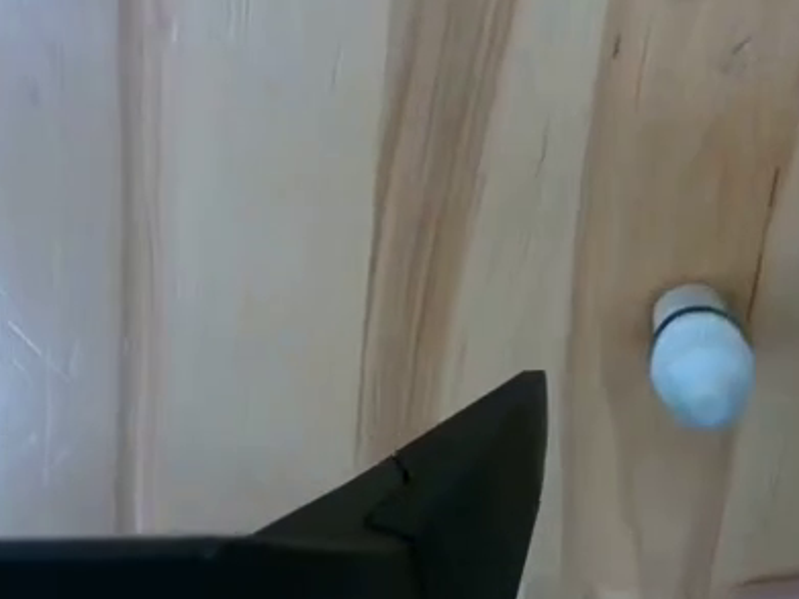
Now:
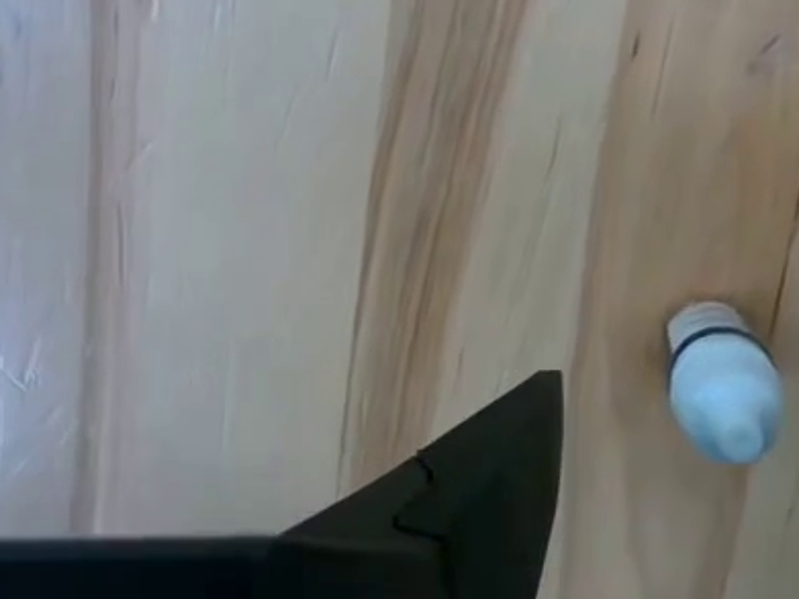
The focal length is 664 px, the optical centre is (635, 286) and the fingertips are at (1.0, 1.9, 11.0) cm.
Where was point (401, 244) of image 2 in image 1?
[406, 241]
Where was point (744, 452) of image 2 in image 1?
[713, 417]
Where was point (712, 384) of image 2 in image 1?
[686, 358]
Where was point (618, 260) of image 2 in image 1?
[606, 248]
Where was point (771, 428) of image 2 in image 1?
[739, 396]
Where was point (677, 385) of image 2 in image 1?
[657, 360]
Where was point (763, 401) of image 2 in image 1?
[731, 372]
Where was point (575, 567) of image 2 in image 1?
[575, 534]
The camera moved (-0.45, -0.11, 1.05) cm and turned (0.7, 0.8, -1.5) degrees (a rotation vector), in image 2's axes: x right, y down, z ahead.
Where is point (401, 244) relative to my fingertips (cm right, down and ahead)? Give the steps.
Match in image 1: (406, 241)
Lens distortion: small
Without the rotation = (406, 241) rotated by (-0.7, -0.8, 1.5) degrees = (397, 243)
Parallax in x = 397 - 401 = -4 px, too small to triangulate
Depth ≈ 13.2 cm
Right of the camera = (x - centre x) × depth / focal length = (401 - 635) × 13.2 / 664 = -4.7 cm
Down from the camera = (y - centre y) × depth / focal length = (244 - 286) × 13.2 / 664 = -0.8 cm
From the fingertips = (right, down, depth) - fingertips = (-4.7, -0.8, 13.2) - (1.0, 1.9, 11.0) = (-5.7, -2.7, 2.2) cm
Would closing now pinch that exact spot? no
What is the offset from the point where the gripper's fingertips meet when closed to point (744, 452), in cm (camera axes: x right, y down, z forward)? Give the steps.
Match in image 1: (713, 417)
Lens distortion: small
Without the rotation = (713, 417) rotated by (-0.7, -0.8, 1.5) degrees = (700, 427)
Parallax in x = 700 - 744 = -44 px
Pixels from centre = 700 - 635 = 65 px
Depth = (focal length × move right - pixels from centre × move ahead) / parallax = (664 × (-0.45) - 65 × 1.05) / (-44) = (-298.8 - 68.25) / (-44) = -367.05 / (-44) = 8.3 cm
Right of the camera = (x - centre x) × depth / focal length = (744 - 635) × 8.3 / 664 = 1.4 cm
Down from the camera = (y - centre y) × depth / focal length = (452 - 286) × 8.3 / 664 = 2.1 cm
From the fingertips = (right, down, depth) - fingertips = (1.4, 2.1, 8.3) - (1.0, 1.9, 11.0) = (0.4, 0.2, -2.7) cm
Would closing now pinch that exact spot? maybe
